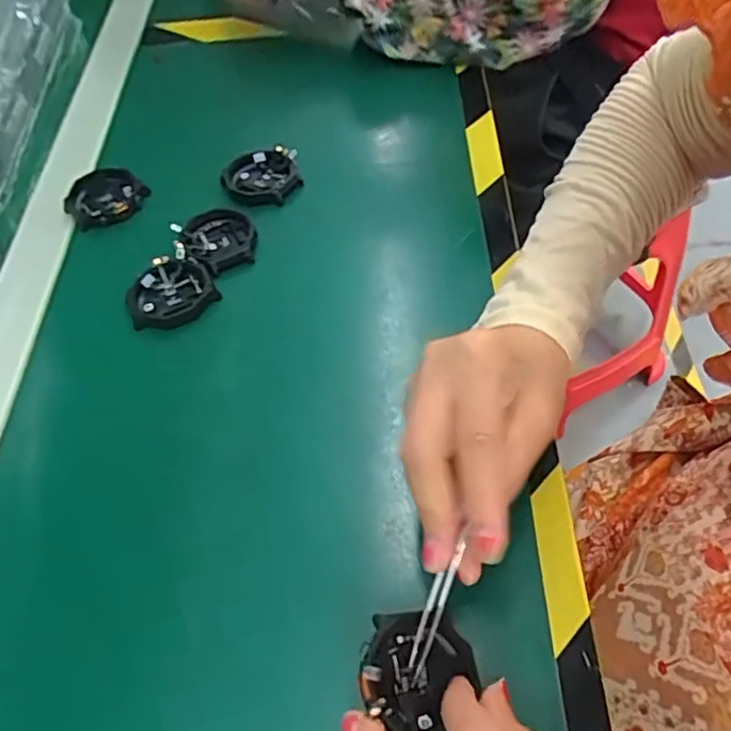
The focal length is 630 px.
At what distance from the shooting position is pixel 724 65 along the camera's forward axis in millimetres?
294

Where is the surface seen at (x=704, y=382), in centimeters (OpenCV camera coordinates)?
(68.0, 4.0, 122.7)

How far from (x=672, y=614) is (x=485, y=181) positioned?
301 mm

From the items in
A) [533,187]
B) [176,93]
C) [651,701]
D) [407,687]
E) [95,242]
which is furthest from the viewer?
[533,187]

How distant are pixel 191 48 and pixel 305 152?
0.440 feet

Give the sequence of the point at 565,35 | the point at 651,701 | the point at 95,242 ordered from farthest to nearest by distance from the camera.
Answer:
the point at 565,35
the point at 95,242
the point at 651,701

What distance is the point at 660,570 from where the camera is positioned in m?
0.350

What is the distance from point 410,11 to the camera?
521mm

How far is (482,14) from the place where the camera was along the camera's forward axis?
0.508m

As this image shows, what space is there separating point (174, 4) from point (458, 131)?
29.3 centimetres

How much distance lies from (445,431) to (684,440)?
0.271 m

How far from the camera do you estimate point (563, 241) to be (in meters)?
0.324

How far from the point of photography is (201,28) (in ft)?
1.954

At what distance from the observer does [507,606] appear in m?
0.269

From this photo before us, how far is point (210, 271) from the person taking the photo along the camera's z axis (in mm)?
412

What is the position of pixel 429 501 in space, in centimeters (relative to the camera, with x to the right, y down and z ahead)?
(2.6, 5.4, 24.0)

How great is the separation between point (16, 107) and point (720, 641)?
604 millimetres

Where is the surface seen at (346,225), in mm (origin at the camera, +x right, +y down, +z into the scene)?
(-16, -130, 621)

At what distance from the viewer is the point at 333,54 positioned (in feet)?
1.849

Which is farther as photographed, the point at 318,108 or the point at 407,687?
the point at 318,108

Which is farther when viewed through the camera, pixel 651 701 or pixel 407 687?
pixel 651 701

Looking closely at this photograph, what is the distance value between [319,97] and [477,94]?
0.134m
